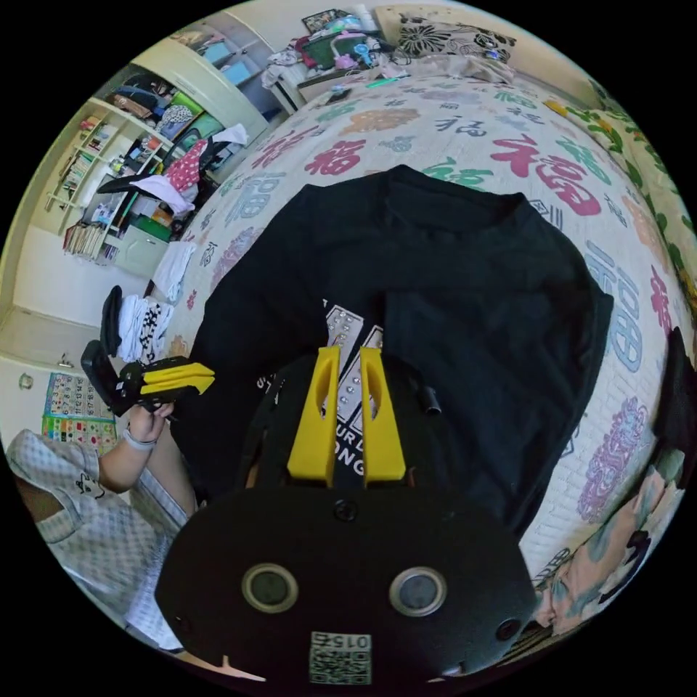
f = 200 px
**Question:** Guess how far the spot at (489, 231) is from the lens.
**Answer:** 16.8 centimeters

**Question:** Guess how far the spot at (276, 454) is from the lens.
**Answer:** 6.3 centimeters

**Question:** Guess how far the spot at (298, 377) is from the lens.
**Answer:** 9.4 centimeters

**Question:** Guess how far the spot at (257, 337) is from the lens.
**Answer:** 26.8 centimeters

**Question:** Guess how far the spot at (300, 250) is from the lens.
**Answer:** 25.7 centimeters

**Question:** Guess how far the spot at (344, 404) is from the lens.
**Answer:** 20.9 centimeters

